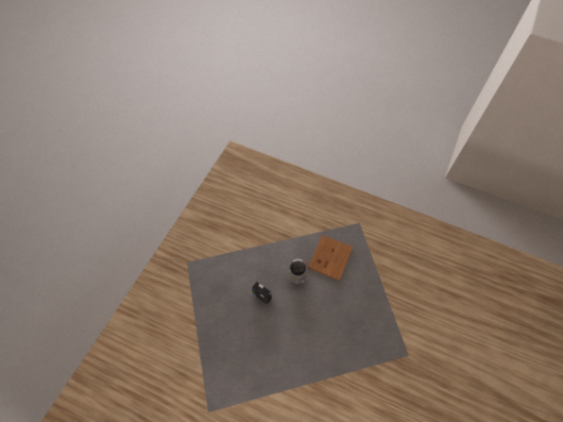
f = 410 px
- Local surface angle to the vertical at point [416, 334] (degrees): 90
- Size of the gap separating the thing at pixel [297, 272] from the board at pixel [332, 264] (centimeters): 1
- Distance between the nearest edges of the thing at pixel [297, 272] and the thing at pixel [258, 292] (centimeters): 6
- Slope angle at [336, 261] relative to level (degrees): 0
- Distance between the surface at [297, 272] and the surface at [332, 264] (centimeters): 9
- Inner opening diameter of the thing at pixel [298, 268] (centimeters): 4
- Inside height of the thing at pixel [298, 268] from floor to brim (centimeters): 5
